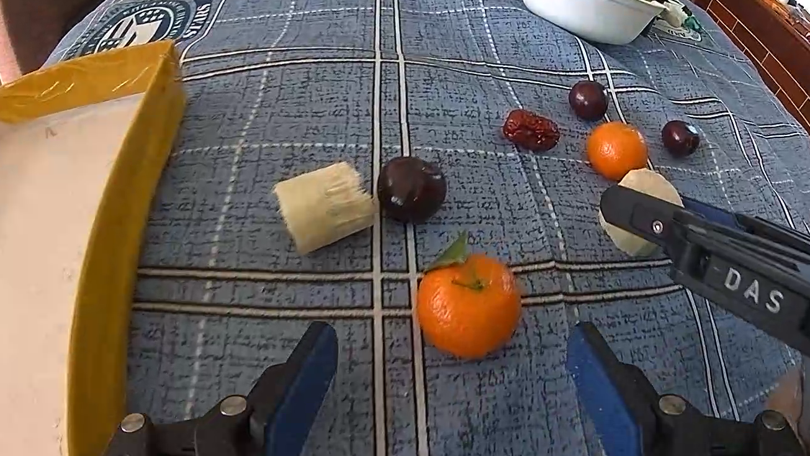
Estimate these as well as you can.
[request] Which side edge, right or left, could the orange at [615, 147] reach only after the longer sideways trip?
[reply] left
[request] Turned upside down by a half turn, would the image show the orange at [615, 147] in its left half?
[reply] yes
